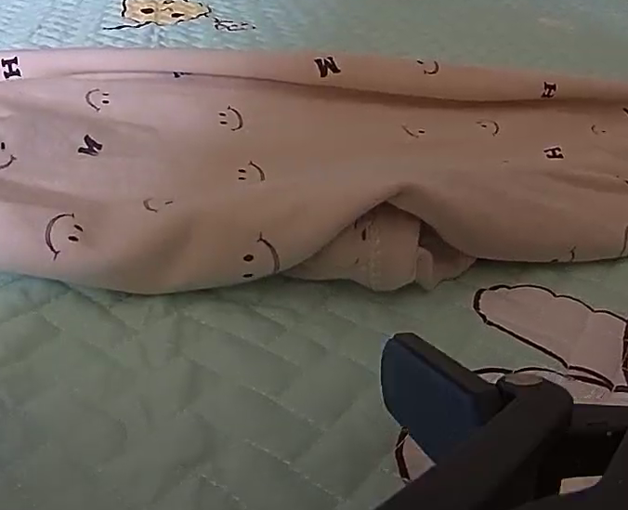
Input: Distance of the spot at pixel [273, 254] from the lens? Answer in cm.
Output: 21.4 centimeters
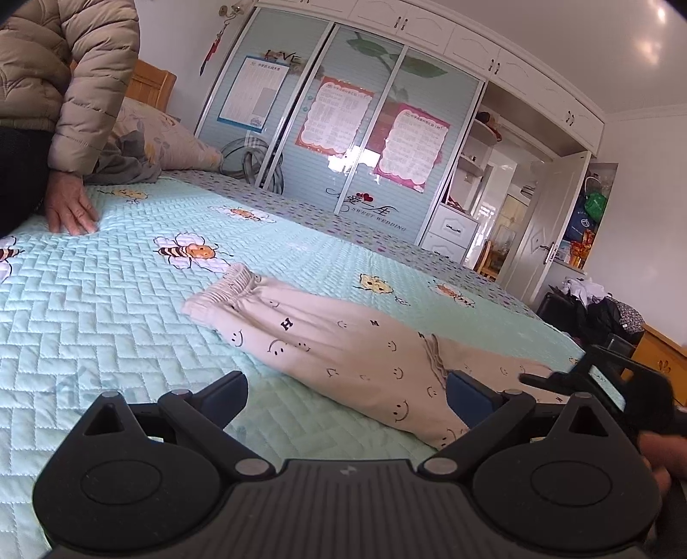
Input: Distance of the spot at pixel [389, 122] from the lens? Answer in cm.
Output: 226.4 centimeters
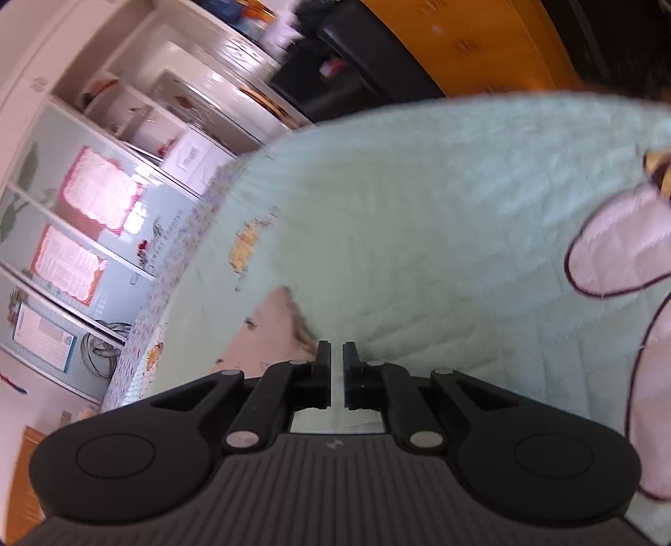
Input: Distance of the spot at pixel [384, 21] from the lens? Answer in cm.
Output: 69.5 centimeters
